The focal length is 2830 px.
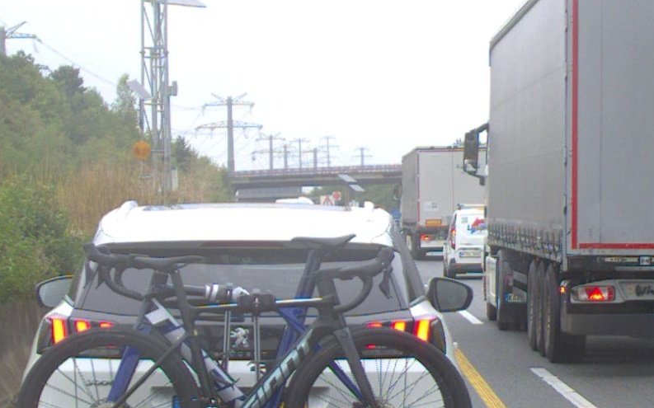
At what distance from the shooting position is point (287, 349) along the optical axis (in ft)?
33.9

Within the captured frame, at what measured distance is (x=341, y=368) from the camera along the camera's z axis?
9940 millimetres

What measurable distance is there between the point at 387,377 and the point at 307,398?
411 millimetres

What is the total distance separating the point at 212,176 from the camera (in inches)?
2235

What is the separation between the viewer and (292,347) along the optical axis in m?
10.5

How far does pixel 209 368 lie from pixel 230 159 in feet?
181

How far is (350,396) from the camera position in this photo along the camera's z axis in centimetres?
1065

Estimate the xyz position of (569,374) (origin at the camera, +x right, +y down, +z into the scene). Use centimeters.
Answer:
(229, 160, 2657)

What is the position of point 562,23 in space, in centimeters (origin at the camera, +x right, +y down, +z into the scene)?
(256, -194, 3063)

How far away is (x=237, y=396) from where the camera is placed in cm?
1020

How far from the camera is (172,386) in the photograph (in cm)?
1047

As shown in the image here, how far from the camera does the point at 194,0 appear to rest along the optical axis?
61.1 meters

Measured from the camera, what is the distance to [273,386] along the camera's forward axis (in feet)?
34.6

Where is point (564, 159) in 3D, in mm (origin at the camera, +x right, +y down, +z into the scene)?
(2539, -473, 30165)
